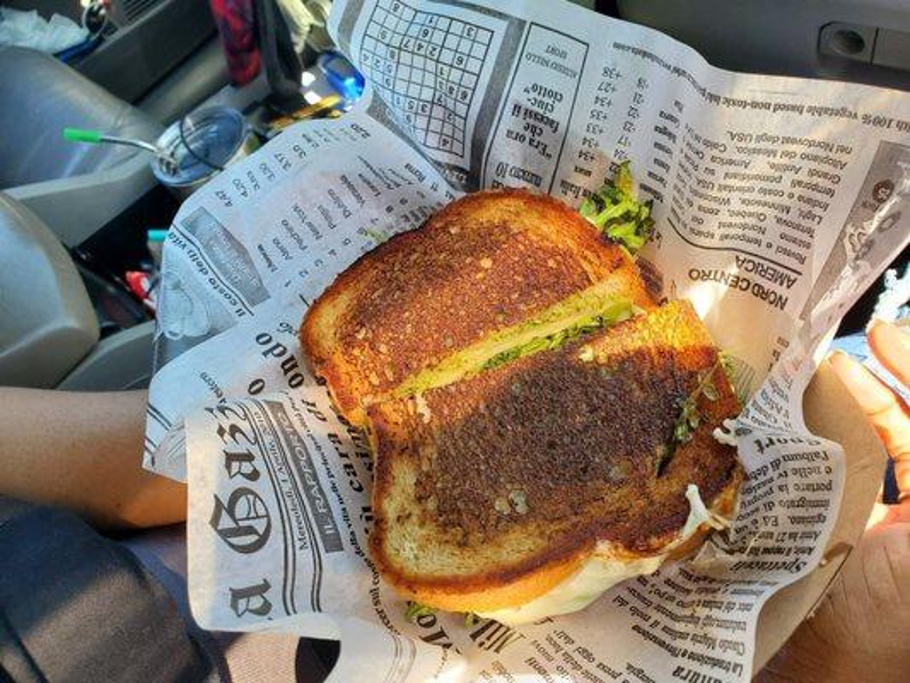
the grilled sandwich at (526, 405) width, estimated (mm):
124
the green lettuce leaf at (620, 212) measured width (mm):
25
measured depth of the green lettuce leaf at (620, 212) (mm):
493
